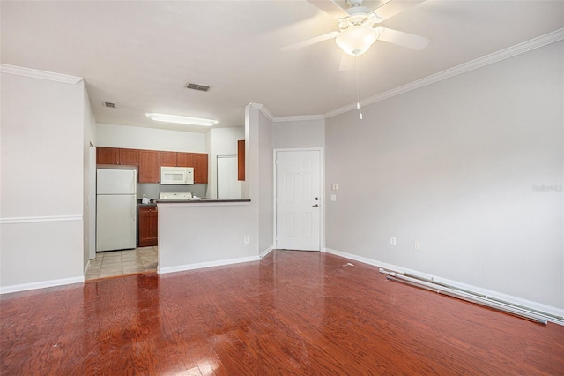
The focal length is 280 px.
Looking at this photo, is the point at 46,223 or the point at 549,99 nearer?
the point at 549,99

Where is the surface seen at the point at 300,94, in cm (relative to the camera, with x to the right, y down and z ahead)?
(27, -140, 416)

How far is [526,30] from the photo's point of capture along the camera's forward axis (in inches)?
99.3

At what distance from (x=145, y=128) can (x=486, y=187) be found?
637 centimetres

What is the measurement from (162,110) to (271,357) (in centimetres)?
451

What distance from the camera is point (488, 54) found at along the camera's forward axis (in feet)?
9.68

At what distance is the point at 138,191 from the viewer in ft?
20.7

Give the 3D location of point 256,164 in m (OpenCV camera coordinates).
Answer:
(-0.44, -0.40, 4.74)

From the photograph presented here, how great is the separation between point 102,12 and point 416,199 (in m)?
3.95

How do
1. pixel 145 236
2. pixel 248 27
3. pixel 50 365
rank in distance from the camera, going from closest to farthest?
pixel 50 365 < pixel 248 27 < pixel 145 236

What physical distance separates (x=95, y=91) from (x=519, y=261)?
5.63 m

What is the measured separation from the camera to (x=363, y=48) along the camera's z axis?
220 centimetres

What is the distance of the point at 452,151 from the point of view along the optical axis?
3.39 meters

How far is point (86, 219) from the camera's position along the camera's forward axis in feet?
13.4

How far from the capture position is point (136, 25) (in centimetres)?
241

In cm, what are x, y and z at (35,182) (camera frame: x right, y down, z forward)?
(-296, -7, 334)

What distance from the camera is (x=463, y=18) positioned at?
234 cm

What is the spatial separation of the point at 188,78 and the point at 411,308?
3708mm

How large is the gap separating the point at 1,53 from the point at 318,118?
14.4 ft

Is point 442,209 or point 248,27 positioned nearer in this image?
point 248,27

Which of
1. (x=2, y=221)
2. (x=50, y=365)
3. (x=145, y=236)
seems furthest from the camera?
(x=145, y=236)

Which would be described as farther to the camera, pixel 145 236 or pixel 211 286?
pixel 145 236

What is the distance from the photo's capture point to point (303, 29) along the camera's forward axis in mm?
2479
